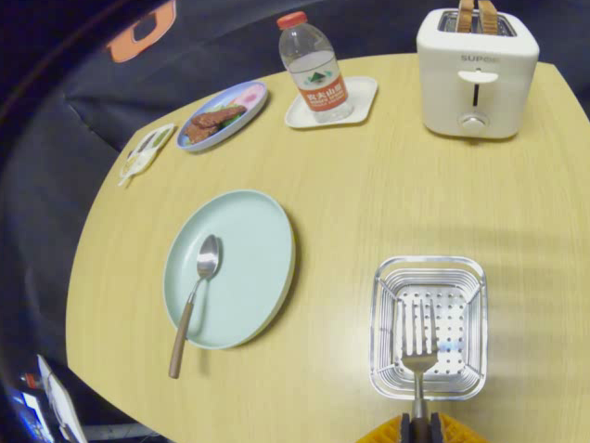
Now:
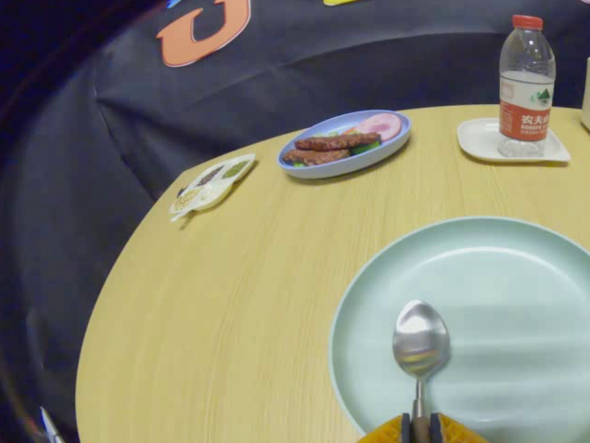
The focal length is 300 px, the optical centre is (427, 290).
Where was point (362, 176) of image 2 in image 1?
[222, 146]
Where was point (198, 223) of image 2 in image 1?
[135, 185]
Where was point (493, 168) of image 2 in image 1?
[302, 133]
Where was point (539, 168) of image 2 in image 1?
[335, 130]
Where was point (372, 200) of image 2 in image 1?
[216, 170]
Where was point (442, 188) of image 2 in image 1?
[254, 158]
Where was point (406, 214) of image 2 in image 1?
[226, 183]
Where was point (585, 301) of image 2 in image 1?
[280, 251]
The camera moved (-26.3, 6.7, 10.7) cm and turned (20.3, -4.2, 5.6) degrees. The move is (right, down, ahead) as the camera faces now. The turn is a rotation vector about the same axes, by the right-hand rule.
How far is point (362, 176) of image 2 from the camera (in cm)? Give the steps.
In image 1: (222, 146)
Lens distortion: too large to triangulate
Depth by eye ≈ 35.2 cm
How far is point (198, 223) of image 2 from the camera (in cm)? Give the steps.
In image 1: (135, 185)
Lens distortion: too large to triangulate
Depth by eye ≈ 35.3 cm
